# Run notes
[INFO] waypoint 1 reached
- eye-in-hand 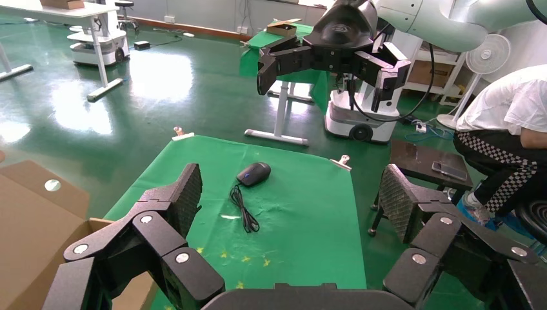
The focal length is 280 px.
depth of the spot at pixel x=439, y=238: 9cm.
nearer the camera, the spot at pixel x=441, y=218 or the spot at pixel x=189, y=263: The spot at pixel x=189, y=263.
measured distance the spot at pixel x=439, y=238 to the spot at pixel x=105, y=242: 11cm.
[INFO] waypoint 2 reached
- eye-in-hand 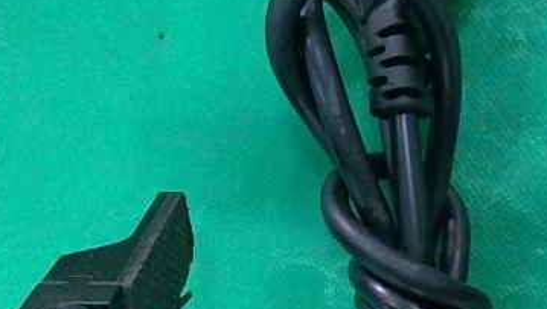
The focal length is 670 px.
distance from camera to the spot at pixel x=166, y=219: 14cm.
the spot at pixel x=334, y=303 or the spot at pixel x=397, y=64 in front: The spot at pixel x=397, y=64.
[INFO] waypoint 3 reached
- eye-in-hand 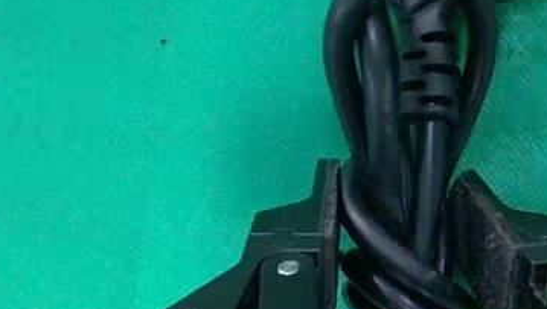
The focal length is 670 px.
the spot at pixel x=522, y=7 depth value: 17cm.
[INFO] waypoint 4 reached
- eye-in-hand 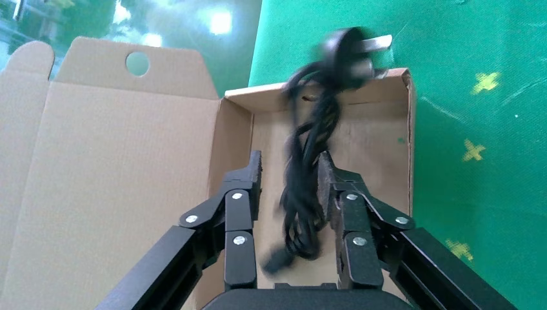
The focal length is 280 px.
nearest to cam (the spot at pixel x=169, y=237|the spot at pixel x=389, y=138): The spot at pixel x=169, y=237.
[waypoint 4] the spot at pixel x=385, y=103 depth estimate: 21cm.
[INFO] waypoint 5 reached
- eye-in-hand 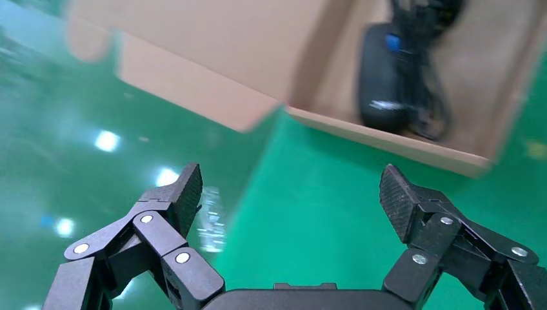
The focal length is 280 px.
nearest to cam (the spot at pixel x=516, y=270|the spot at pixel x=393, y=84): The spot at pixel x=516, y=270.
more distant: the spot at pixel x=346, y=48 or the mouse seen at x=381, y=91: The spot at pixel x=346, y=48.
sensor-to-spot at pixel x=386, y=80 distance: 26cm.
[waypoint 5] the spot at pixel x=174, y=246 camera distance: 9cm.
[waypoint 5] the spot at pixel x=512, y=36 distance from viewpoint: 26cm.
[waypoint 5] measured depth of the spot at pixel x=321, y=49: 32cm.
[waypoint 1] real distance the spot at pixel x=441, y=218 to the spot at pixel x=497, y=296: 3cm.
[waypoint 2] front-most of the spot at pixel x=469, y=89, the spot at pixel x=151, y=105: The spot at pixel x=469, y=89.
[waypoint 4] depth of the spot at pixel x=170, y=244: 9cm.
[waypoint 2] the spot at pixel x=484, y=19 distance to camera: 17cm.
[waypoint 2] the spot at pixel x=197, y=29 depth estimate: 19cm.
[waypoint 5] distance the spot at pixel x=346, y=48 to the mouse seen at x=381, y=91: 10cm.
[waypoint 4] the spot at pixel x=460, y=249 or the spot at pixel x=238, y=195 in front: The spot at pixel x=238, y=195.
